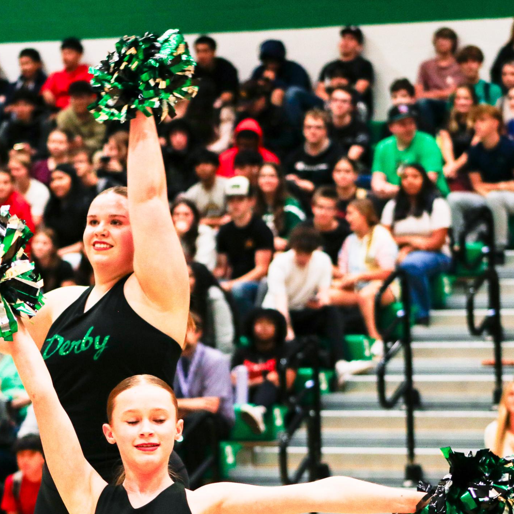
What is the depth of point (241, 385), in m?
15.484
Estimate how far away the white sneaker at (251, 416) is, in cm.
1521.1
